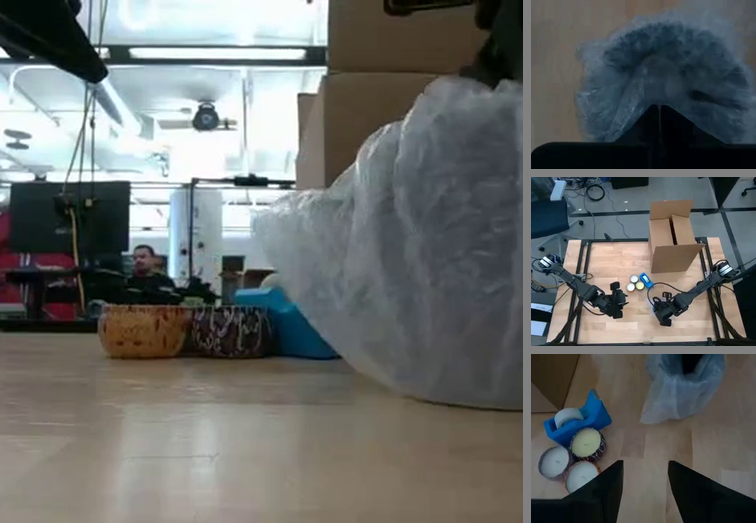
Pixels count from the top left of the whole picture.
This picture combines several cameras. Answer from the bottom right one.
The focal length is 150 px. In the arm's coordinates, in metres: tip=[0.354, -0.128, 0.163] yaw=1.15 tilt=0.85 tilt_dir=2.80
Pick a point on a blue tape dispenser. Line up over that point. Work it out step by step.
Blue tape dispenser: at (581, 417)
Going straight down, the gripper lands at: (646, 497)
Error right in the image ≈ -0.114 m
Error up in the image ≈ 0.138 m
Image right, in the arm's axes = (cos(yaw), sin(yaw)) = (cos(1.15), sin(1.15)) = (0.408, 0.913)
Image up, in the arm's axes = (-sin(yaw), cos(yaw)) = (-0.913, 0.408)
Move = error right · image right + error up · image up = -0.114 · (0.408, 0.913) + 0.138 · (-0.913, 0.408) = (-0.173, -0.048) m
Goal = tip + move = (0.354, -0.128) + (-0.173, -0.048) = (0.181, -0.176) m
Distance to move = √((-0.173)² + (-0.048)²) = 0.180 m
Lined up before moving (within 0.02 m)? 0.180 ≥ 0.02, so no
